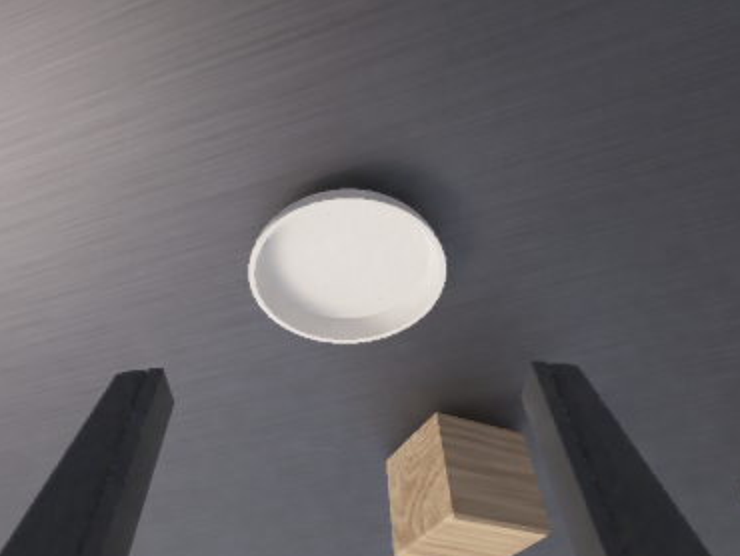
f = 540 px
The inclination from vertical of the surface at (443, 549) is 90°.
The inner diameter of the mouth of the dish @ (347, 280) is 53 mm.
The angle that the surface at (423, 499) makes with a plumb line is 0°.
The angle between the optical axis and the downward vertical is 43°.
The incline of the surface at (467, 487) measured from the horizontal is 90°.
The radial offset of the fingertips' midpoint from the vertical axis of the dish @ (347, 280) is 34 mm.
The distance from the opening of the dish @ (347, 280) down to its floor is 8 mm.
